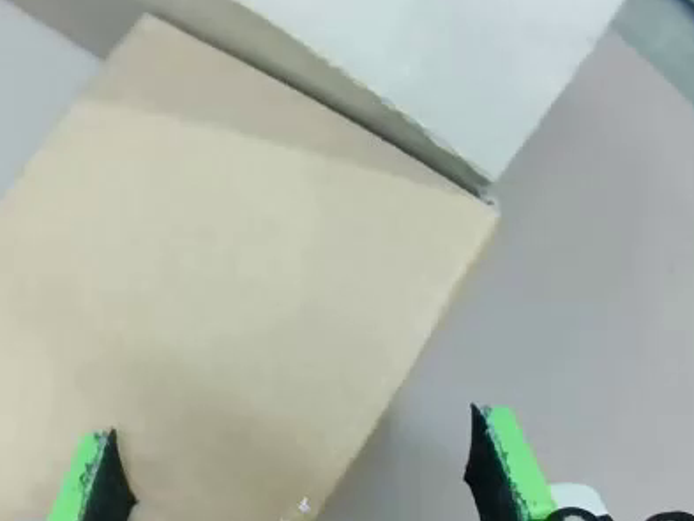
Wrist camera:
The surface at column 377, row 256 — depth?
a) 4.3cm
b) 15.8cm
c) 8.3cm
b) 15.8cm

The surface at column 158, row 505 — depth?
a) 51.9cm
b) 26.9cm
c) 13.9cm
c) 13.9cm

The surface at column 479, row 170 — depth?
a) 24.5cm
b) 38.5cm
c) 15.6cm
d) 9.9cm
c) 15.6cm

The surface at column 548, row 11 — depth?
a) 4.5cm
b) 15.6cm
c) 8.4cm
b) 15.6cm

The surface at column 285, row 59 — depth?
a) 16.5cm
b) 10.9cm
a) 16.5cm

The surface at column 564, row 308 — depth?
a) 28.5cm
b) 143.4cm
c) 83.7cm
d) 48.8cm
a) 28.5cm

